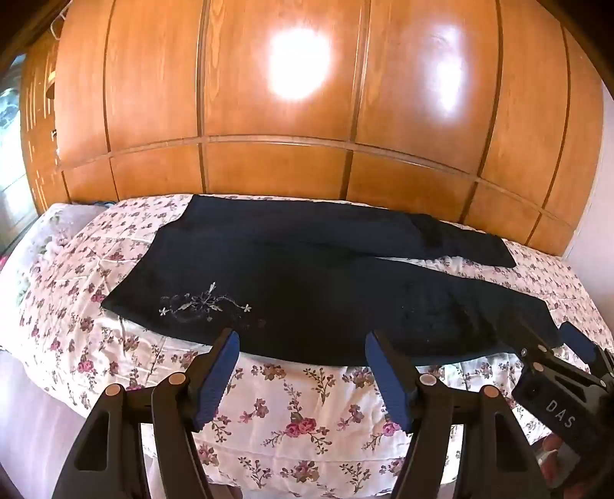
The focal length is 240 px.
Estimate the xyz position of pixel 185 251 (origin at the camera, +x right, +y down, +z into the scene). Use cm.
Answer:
(-19.9, -2.7, 36.9)

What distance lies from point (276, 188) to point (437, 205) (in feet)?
1.505

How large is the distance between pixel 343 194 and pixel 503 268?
468mm

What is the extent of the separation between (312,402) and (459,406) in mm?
186

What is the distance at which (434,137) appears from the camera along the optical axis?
1.521ft

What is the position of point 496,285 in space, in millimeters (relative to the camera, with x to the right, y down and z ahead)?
(392, 35, 358)

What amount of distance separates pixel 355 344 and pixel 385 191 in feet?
1.498

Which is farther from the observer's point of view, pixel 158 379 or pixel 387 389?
pixel 158 379

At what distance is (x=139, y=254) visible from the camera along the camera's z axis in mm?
381

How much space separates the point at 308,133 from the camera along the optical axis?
0.505 meters

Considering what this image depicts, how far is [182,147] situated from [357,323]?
62.2 cm

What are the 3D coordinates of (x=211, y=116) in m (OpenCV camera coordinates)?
(-0.233, -0.385, 0.481)

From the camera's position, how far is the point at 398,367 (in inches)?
3.15

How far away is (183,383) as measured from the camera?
0.069m

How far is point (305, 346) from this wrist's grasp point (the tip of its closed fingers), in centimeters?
14.7

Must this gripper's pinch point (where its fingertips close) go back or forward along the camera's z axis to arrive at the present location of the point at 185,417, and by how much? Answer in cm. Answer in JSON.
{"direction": "back", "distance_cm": 7.3}

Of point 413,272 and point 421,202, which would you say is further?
point 421,202

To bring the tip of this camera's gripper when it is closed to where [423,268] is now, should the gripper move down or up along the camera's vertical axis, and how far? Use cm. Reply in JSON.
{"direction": "up", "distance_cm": 3.4}

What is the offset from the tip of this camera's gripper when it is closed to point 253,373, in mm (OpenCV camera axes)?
(-53, 81, 105)

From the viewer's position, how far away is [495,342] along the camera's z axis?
10.00 inches

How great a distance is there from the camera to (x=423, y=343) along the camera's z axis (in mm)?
267

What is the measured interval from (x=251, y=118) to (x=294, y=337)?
0.510 meters

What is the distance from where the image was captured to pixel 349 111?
0.459 metres

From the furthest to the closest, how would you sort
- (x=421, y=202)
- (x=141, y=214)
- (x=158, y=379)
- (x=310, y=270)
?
(x=421, y=202), (x=141, y=214), (x=310, y=270), (x=158, y=379)

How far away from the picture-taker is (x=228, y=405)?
0.671 feet

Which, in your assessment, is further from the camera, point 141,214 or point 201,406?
point 141,214

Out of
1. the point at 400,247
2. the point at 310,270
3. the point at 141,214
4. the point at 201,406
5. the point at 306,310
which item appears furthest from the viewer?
the point at 141,214
